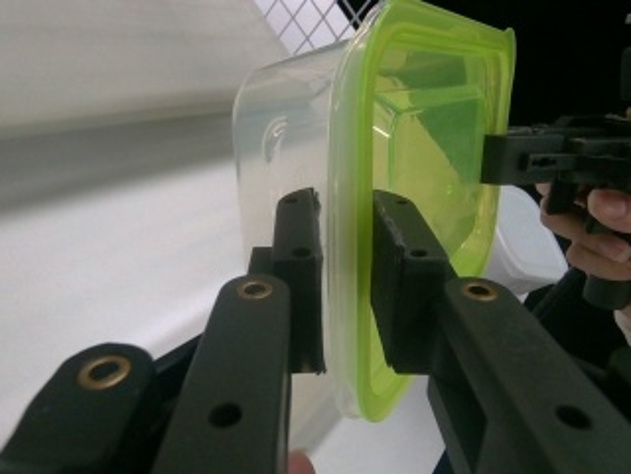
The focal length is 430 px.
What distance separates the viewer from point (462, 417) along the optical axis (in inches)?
2.88

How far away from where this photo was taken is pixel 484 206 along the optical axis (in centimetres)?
22.3

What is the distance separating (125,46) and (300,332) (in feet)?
0.945

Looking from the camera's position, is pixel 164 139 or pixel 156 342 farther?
pixel 164 139

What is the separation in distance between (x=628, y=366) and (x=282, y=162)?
0.110m

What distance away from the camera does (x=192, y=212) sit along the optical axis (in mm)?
279

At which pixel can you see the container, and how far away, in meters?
[419,129], 0.193 meters

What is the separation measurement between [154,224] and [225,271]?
2.06 inches

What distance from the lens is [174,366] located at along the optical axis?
0.227 feet

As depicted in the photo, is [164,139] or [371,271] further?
[164,139]

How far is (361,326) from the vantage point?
0.348 ft

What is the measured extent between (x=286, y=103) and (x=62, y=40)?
207 mm

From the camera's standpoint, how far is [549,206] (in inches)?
9.64

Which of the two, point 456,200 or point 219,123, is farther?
point 219,123

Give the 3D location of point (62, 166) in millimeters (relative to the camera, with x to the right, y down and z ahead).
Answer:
(-143, -40, 240)

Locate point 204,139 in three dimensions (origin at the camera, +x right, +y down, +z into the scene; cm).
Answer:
(-8.2, -7.2, 31.6)

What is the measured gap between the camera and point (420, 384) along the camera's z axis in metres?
0.334

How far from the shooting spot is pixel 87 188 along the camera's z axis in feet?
0.798
